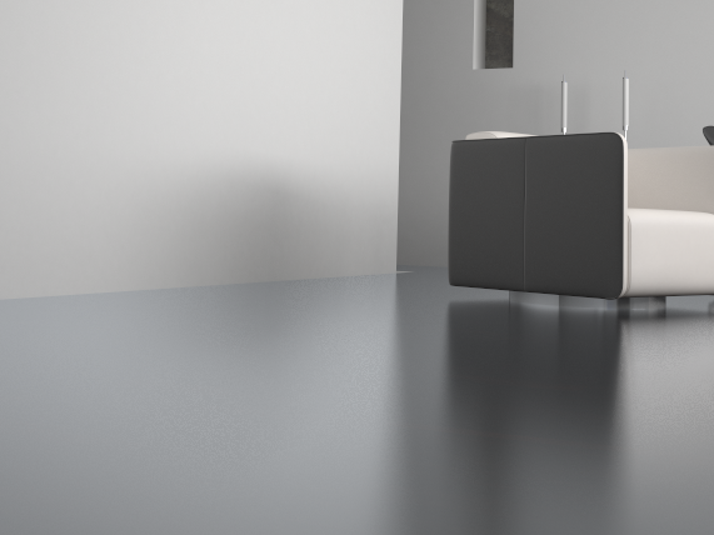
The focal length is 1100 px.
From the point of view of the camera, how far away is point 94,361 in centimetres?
224

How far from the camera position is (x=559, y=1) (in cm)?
787

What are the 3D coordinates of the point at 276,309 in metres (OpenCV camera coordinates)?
(-0.27, 0.14, 3.74)

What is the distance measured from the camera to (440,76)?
828 cm

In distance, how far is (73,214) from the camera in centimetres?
410

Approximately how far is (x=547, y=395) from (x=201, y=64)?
3.22 m

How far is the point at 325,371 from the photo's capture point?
221cm

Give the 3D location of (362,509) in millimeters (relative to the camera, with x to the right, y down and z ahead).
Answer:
(5, 243, 1164)

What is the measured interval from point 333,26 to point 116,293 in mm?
2354

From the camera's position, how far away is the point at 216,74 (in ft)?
16.2

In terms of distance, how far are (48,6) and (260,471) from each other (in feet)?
9.84

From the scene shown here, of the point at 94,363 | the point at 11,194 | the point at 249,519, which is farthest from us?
the point at 11,194

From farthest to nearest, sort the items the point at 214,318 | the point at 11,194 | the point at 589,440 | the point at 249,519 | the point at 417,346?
the point at 11,194
the point at 214,318
the point at 417,346
the point at 589,440
the point at 249,519

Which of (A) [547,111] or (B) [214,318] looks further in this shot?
(A) [547,111]

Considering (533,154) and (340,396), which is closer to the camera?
(340,396)

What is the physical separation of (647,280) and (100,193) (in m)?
2.09

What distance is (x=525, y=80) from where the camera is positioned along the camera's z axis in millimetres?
8000

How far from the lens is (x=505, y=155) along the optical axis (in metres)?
4.43

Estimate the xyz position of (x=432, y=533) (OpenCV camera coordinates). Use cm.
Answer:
(7, 25, 108)

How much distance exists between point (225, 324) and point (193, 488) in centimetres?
192

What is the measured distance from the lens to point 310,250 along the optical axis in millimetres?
5873

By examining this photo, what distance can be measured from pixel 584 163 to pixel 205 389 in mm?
2543
